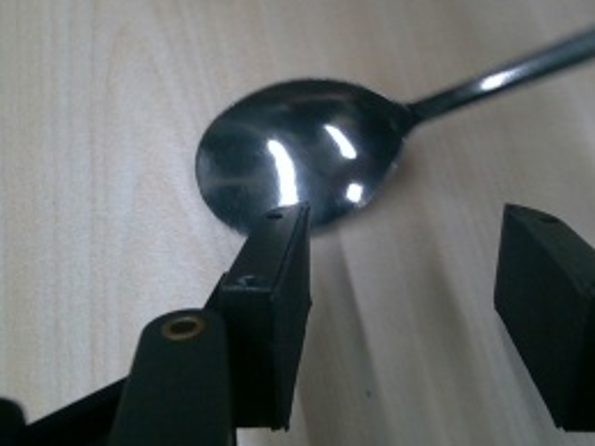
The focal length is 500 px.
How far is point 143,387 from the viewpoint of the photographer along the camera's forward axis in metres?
0.058

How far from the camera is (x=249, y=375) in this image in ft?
0.239

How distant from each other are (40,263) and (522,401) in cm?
11.7

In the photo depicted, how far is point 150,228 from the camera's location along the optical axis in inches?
4.95

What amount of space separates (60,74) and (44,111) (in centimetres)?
1.1

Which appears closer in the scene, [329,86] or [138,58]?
[329,86]

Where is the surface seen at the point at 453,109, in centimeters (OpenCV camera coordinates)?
(4.1, -3.0, 12.5)

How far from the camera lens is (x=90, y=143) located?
0.132 m

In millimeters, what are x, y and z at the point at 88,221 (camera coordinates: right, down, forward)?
(-50, 0, 127)

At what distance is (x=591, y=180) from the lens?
122 millimetres

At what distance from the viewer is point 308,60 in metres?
0.135

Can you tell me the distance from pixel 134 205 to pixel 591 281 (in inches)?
4.03

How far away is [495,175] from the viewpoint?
0.407ft

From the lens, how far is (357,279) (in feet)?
0.393

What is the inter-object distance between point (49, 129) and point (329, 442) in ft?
0.337

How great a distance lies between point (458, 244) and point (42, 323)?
0.099 metres

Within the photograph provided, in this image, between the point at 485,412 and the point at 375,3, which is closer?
the point at 485,412

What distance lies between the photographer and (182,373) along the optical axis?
0.060m

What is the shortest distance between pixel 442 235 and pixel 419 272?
0.011 meters

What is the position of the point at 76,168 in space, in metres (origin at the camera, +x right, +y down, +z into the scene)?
(-0.054, -0.014, 0.131)
